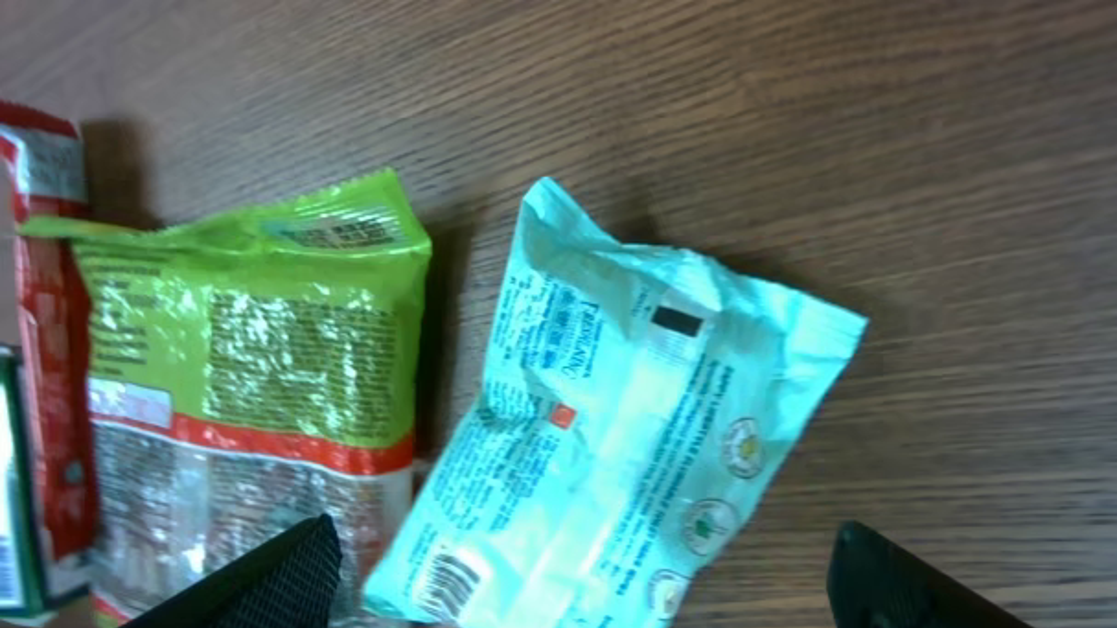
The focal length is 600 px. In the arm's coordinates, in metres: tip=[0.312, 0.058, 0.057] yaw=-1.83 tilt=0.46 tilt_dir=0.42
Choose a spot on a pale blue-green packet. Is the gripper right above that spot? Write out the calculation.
Pale blue-green packet: pixel (668, 360)
Where the gripper would land: (628, 485)
Gap right in the picture ≈ 0.008 m
Gap up in the picture ≈ 0.026 m
Picture right, in the arm's axes = (cos(yaw), sin(yaw)) = (cos(-1.83), sin(-1.83)) = (-0.256, -0.967)
Picture up, in the arm's axes = (-sin(yaw), cos(yaw)) = (0.967, -0.256)
Move = gap right · picture right + gap up · picture up = 0.008 · (-0.256, -0.967) + 0.026 · (0.967, -0.256) = (0.023, -0.014) m
Goal = tip + move = (0.312, 0.058) + (0.023, -0.014) = (0.335, 0.044) m
Length of the move = √(0.023² + (-0.014)²) = 0.027 m
Lined up (within 0.02 m)? 0.027 ≥ 0.02, so no
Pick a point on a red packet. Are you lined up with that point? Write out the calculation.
Red packet: pixel (39, 137)
Where the gripper would land: (628, 485)
Gap right in the picture ≈ -0.211 m
Gap up in the picture ≈ 0.091 m
Picture right, in the arm's axes = (cos(yaw), sin(yaw)) = (cos(-1.83), sin(-1.83)) = (-0.256, -0.967)
Picture up, in the arm's axes = (-sin(yaw), cos(yaw)) = (0.967, -0.256)
Move = gap right · picture right + gap up · picture up = -0.211 · (-0.256, -0.967) + 0.091 · (0.967, -0.256) = (0.142, 0.181) m
Goal = tip + move = (0.312, 0.058) + (0.142, 0.181) = (0.454, 0.239) m
Length of the move = √(0.142² + 0.181²) = 0.230 m
Lined up (within 0.02 m)? 0.230 ≥ 0.02, so no
